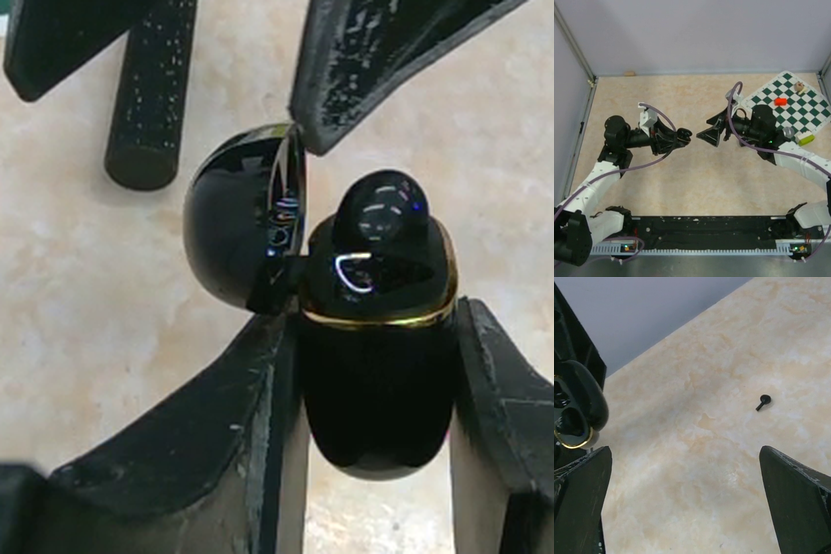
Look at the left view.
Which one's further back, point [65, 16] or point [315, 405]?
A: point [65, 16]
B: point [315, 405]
A: point [65, 16]
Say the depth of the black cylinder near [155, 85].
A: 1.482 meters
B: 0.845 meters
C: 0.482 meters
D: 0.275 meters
C: 0.482 meters
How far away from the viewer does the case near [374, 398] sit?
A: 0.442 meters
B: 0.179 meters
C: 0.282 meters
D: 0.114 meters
D: 0.114 meters
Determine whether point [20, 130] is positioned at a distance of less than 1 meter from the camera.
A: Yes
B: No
A: Yes
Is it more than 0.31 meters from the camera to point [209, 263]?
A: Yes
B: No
B: No
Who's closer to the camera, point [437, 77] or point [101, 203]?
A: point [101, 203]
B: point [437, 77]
A: point [101, 203]
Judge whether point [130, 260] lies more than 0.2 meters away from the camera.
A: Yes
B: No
A: Yes
